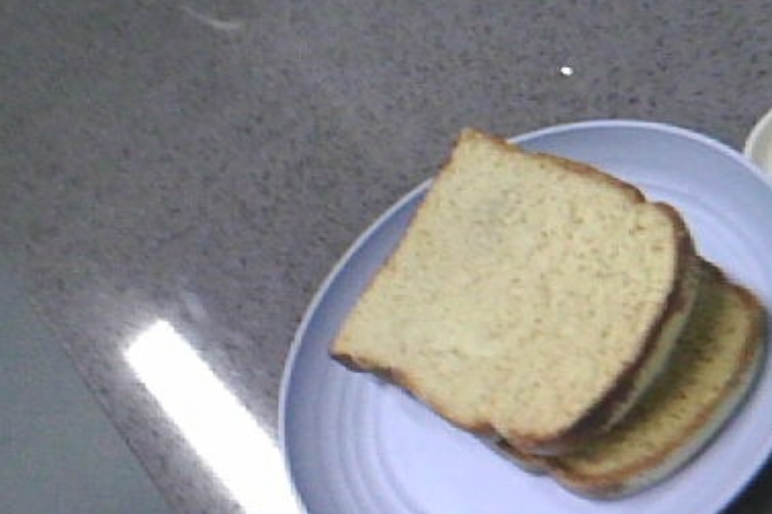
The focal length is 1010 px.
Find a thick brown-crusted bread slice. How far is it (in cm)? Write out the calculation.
Location: (531, 300)
Edge pixels: (460, 424), (598, 170)
Span in pixels = sqrt((598 - 460)**2 + (424 - 170)**2) = 289 px
Physical span ~ 10.8 cm
Depth = focal length * physical span / span in pixels = 1010 * 10.8 / 289 = 37.7 cm
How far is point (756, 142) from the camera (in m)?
0.427
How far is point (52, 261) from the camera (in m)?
0.592
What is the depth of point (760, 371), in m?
0.371
